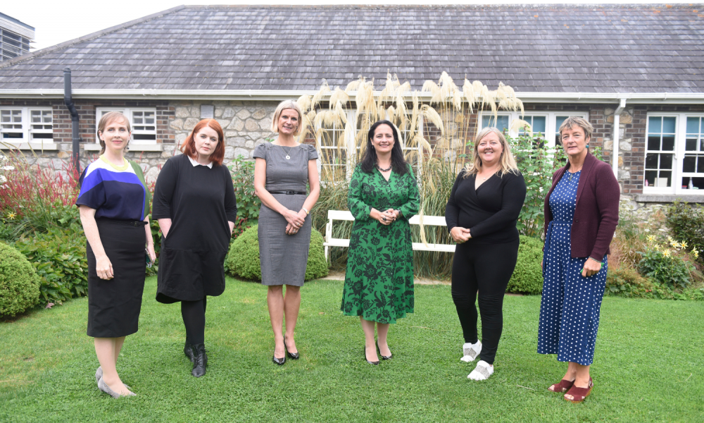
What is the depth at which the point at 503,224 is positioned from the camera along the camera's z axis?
3018 millimetres

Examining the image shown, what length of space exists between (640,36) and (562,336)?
33.2 feet

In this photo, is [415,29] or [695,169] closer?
[695,169]

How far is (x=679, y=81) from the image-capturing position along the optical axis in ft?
28.4

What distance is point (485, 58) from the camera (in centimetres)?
955

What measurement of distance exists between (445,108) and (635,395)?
4.65m

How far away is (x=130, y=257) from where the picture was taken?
2.63 meters

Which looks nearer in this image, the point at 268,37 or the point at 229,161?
the point at 229,161

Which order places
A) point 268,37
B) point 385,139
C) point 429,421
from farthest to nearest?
point 268,37, point 385,139, point 429,421

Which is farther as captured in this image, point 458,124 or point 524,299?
point 458,124

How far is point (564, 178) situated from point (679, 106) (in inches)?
304

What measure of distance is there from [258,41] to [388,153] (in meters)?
8.31

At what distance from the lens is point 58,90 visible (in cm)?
885

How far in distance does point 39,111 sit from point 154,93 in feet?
9.12

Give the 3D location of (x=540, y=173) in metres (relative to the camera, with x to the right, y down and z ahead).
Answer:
(2.67, -0.54, 6.35)

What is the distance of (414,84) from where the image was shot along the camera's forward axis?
8875mm

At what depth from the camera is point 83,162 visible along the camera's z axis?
9031 mm

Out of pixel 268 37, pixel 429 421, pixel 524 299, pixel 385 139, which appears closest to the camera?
pixel 429 421

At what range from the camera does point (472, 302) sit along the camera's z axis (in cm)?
329

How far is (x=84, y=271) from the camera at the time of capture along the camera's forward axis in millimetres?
5184

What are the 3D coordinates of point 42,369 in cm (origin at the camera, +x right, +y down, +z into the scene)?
(-213, 109, 309)

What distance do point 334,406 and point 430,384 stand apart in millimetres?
714

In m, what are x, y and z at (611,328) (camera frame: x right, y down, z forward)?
(2.51, 1.13, 4.33)
